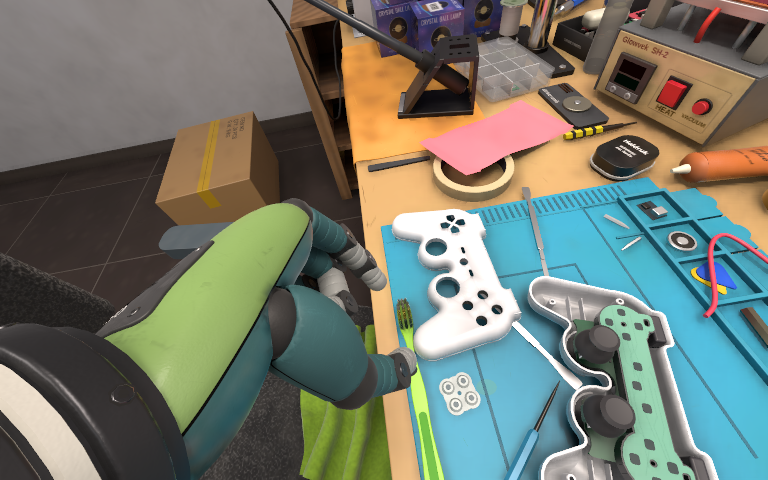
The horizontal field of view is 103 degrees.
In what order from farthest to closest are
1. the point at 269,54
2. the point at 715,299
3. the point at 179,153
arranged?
1. the point at 269,54
2. the point at 179,153
3. the point at 715,299

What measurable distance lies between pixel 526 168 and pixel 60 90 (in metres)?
2.264

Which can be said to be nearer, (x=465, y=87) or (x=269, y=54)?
(x=465, y=87)

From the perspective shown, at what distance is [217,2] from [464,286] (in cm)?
174.6

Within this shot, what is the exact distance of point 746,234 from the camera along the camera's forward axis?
0.285 metres

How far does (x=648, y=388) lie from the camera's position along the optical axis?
0.670 ft

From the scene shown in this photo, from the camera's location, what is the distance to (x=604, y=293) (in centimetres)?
25.3

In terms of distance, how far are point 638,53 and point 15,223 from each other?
2650 mm

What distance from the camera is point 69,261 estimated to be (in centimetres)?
145.1

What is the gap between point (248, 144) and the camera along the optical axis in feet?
4.260

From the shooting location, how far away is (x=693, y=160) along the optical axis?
0.317 metres

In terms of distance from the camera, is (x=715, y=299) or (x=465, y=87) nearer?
(x=715, y=299)

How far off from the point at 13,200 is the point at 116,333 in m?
2.740

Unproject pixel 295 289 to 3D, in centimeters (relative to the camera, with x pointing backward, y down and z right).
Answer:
(-10.0, 1.6, -2.9)

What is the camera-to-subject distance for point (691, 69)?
1.094ft

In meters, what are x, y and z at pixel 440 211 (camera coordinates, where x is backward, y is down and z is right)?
(-0.330, -0.030, 0.060)

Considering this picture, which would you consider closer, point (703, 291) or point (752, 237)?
point (703, 291)

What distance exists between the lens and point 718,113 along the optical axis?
0.327 meters

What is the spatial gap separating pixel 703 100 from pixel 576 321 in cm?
30.0

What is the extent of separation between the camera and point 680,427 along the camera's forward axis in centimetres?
19.7

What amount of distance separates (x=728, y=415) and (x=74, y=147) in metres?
2.674

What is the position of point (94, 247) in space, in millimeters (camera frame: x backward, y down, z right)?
(-1485, 36, -1388)

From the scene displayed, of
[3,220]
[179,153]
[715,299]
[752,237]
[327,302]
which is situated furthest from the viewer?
[3,220]
